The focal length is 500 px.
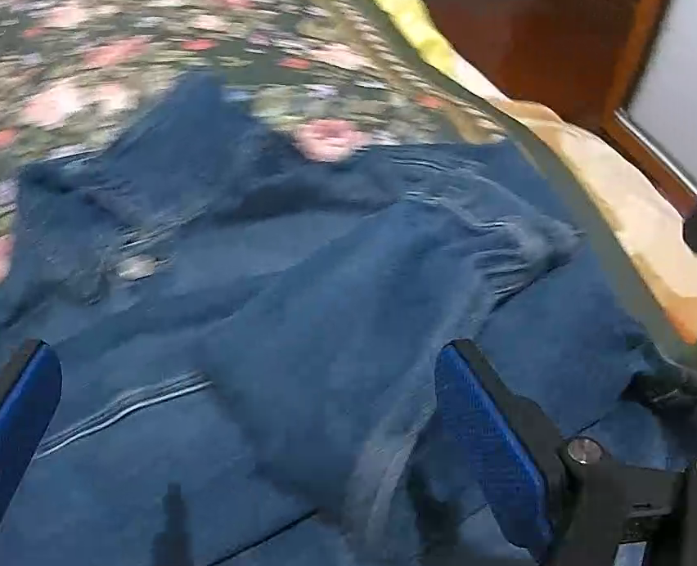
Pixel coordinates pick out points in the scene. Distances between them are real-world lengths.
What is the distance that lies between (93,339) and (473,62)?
60.64 inches

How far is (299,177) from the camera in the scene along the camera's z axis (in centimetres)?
31.6

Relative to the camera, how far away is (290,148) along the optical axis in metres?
0.329

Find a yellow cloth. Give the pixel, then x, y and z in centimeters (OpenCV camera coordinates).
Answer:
[419,17], at (9.4, -30.2, 52.5)

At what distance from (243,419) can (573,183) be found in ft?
0.909

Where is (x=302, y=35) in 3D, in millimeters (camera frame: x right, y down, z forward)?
(-40, -248, 462)

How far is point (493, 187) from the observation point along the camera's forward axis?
31.9cm

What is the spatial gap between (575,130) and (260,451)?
1.249ft

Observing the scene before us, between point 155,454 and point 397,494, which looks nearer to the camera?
point 397,494

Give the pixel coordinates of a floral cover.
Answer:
[51,65]

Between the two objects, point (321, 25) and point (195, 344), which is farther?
point (321, 25)

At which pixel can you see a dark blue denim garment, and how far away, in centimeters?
[246,336], 25.2 centimeters

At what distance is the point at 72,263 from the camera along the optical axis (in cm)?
29.2

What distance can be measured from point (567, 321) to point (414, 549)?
138 millimetres

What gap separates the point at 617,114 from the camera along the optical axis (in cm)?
121.4

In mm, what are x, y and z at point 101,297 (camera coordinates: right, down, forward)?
(-156, 12, 294)

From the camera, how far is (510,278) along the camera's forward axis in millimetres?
258

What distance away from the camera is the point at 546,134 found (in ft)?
1.231

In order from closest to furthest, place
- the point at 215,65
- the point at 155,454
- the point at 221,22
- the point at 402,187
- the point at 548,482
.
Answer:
1. the point at 548,482
2. the point at 155,454
3. the point at 402,187
4. the point at 215,65
5. the point at 221,22

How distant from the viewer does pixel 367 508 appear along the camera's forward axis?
199 millimetres
